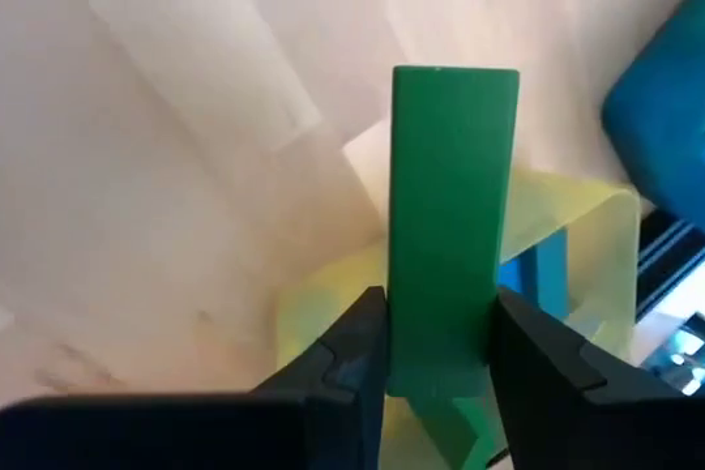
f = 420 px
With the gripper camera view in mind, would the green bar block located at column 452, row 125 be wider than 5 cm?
No

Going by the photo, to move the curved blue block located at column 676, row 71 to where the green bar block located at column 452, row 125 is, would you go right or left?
Left

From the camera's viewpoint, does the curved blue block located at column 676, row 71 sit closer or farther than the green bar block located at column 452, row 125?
Farther

